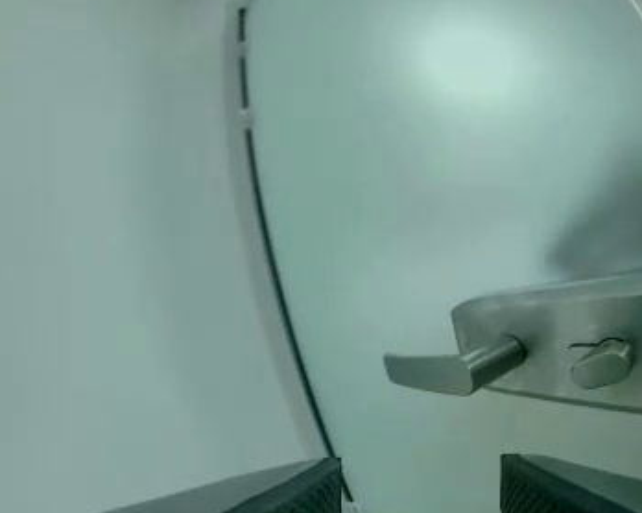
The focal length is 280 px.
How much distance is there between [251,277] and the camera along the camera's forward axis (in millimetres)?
930

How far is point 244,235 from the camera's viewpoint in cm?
95.6

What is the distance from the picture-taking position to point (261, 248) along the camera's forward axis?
0.95m

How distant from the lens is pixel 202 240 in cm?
96.3

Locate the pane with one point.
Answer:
(467,130)

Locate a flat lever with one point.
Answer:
(456, 369)

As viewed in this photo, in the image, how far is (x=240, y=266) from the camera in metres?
0.94

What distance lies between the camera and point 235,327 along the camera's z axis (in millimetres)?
908

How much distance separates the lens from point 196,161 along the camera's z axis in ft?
3.32

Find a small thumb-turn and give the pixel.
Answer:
[602, 358]
